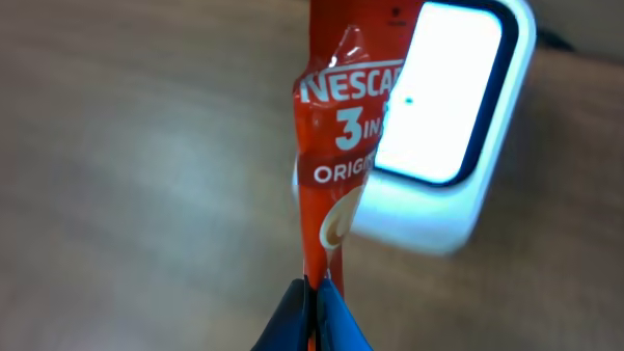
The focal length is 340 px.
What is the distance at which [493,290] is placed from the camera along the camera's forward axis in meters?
0.196

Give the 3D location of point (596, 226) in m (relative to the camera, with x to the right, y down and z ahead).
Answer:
(0.165, 0.030, 0.194)

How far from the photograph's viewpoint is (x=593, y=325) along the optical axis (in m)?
0.184

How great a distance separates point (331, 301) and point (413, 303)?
0.478 ft

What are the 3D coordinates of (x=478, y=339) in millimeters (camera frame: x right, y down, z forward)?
(95, 93, 192)

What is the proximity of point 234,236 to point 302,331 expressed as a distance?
17.1 centimetres

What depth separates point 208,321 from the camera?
0.219 metres

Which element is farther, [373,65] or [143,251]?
[143,251]

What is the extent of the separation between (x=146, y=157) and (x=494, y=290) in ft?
0.829

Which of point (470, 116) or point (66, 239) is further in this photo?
point (66, 239)

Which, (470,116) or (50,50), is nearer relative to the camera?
(470,116)

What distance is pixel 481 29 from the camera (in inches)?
5.69

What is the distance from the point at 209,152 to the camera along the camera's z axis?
246mm

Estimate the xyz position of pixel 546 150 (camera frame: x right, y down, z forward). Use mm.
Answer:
(146, -16, 208)

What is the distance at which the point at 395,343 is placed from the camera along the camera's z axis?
198 millimetres

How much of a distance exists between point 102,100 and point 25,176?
0.086 m

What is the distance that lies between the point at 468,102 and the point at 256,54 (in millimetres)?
169

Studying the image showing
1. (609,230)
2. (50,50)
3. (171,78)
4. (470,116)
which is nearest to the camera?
(470,116)

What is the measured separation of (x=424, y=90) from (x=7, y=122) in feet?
1.116

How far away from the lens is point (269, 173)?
9.25 inches

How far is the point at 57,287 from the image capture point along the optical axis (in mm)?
243

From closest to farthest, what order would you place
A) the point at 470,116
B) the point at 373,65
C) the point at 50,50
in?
the point at 373,65 < the point at 470,116 < the point at 50,50

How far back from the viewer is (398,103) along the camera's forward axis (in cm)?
15.3
